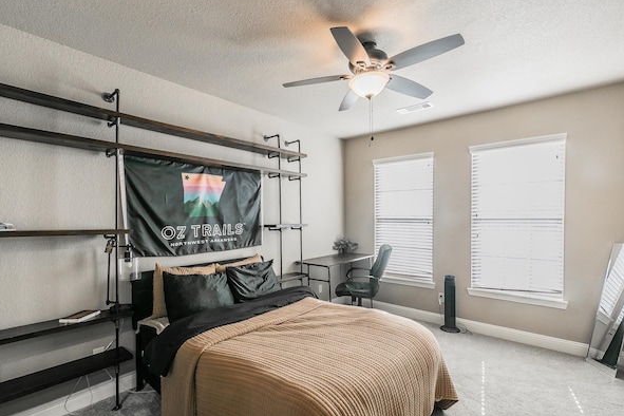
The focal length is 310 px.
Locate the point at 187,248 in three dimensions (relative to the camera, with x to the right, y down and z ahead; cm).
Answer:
(-124, 40, 308)

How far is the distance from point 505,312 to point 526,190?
1.46 meters

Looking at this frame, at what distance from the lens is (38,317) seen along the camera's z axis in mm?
2197

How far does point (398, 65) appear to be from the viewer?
83.3 inches

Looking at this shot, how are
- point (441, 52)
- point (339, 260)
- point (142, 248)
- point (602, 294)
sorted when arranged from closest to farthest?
point (441, 52)
point (142, 248)
point (602, 294)
point (339, 260)

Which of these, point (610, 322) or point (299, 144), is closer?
point (610, 322)

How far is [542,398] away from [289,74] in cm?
342

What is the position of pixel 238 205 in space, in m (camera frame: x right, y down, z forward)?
(-0.85, -0.03, 3.59)

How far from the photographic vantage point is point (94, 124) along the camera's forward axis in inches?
101

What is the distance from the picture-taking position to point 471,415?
7.55ft

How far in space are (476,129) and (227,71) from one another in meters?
3.09

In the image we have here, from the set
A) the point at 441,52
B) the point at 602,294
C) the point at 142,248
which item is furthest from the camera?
the point at 602,294

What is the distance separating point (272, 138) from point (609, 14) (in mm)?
3155

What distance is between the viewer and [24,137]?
7.06ft

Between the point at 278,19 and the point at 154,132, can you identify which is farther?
the point at 154,132

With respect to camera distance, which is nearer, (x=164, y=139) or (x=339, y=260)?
(x=164, y=139)

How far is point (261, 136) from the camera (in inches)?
155

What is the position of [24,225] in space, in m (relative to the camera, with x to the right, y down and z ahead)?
(-2.03, 0.12, 2.17)

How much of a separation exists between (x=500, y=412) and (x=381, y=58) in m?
2.70

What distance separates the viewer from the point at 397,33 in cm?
226

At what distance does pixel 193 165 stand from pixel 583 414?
381 centimetres

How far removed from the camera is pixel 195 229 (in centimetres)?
316

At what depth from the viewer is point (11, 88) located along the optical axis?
197 centimetres
